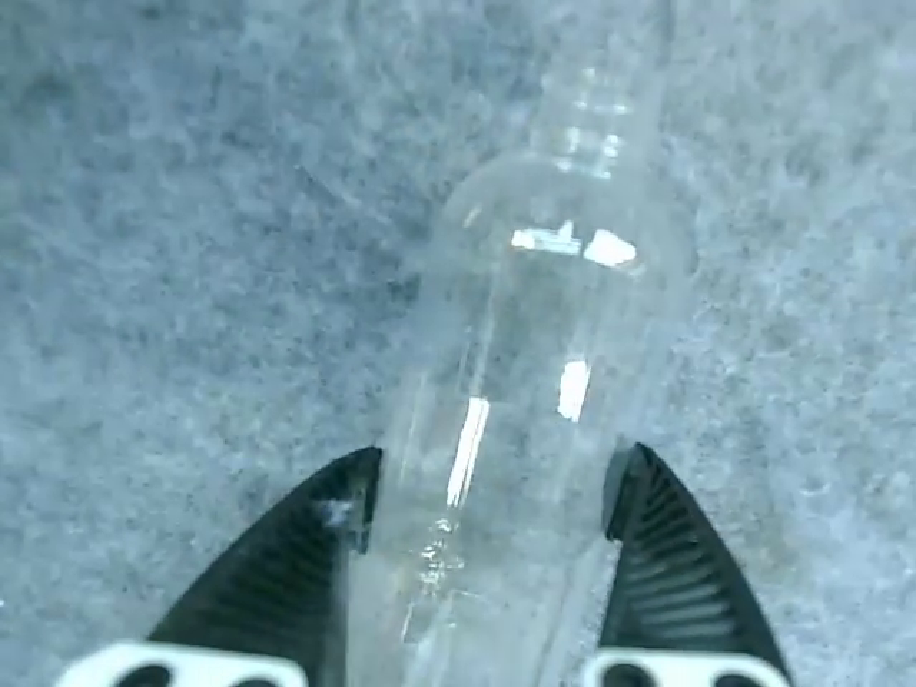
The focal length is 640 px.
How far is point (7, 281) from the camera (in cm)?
12.3
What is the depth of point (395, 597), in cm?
14.1
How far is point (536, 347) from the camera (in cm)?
12.6
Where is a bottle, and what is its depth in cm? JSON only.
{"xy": [558, 272], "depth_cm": 12.2}
